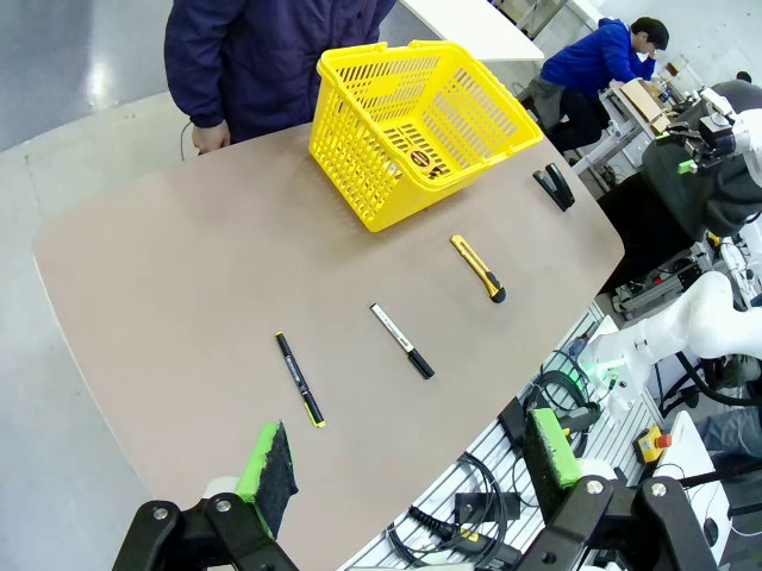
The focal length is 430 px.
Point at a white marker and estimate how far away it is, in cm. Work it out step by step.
Location: (401, 340)
Edge pixels: (372, 304), (431, 378)
Size in pixels = √((431 - 372)² + (378 - 304)²) = 95 px
Real size ≈ 13.8 cm
Distance = focal length × real size / size in pixels = 430 × 13.8 / 95 = 62.5 cm
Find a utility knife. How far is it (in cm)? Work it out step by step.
Location: (476, 268)
Edge pixels: (455, 235), (502, 301)
Size in pixels = √((502 - 455)² + (301 - 235)²) = 81 px
Real size ≈ 14.4 cm
Distance = focal length × real size / size in pixels = 430 × 14.4 / 81 = 76.4 cm
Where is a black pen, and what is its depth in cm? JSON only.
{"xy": [299, 378], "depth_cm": 53.9}
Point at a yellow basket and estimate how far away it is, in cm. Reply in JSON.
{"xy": [358, 156], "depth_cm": 58.5}
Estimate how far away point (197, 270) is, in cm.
54.2
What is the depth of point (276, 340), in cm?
55.5
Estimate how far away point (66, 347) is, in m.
1.122
